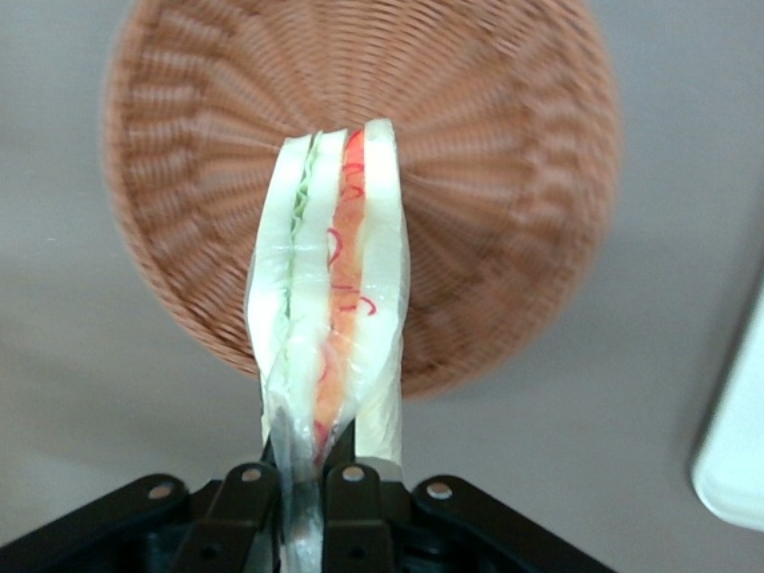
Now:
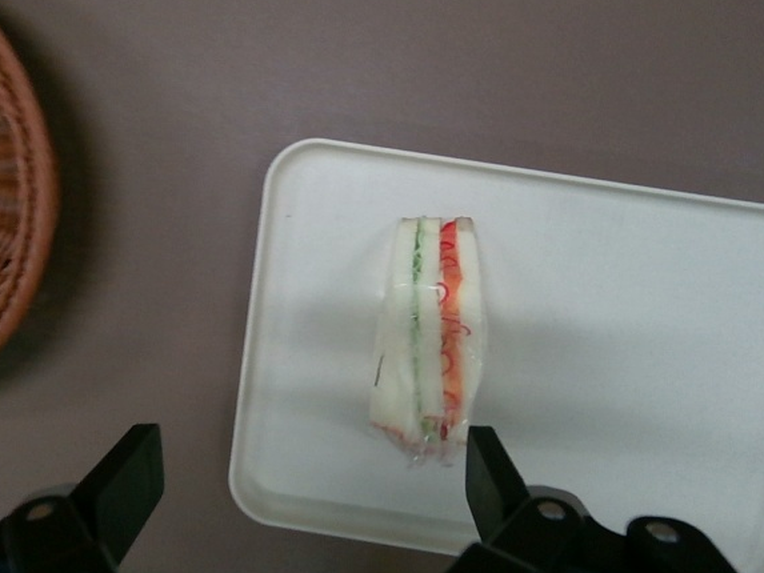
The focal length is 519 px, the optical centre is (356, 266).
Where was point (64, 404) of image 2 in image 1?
[511, 388]
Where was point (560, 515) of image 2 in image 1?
on the gripper
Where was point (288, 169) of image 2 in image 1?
out of view
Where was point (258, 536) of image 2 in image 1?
[703, 527]
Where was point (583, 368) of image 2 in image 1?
out of view
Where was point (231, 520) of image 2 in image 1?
[675, 509]
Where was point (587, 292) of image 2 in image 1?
out of view
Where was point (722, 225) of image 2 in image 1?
out of view
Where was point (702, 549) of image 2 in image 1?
on the gripper
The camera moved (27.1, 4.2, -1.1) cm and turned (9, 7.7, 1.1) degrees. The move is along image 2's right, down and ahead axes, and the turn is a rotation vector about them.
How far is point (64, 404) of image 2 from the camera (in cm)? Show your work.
Same point in image 1: (511, 388)
Lens distortion: small
Without the rotation = (511, 388) rotated by (-9, -7.7, -1.1) degrees = (446, 470)
Disparity in x = 446 - 64 = 382 px
Pixels from centre = 446 - 356 = 90 px
Depth = (focal length * move right - pixels from centre * move ahead) / disparity = (519 * 27.1 - 90 * (-1.1)) / 382 = (14064.9 - (-99)) / 382 = 14163.9 / 382 = 37.1 cm
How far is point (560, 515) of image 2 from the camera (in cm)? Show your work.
Same point in image 1: it moves with the camera, so can't triangulate
Depth by eye ~ 10.1 cm
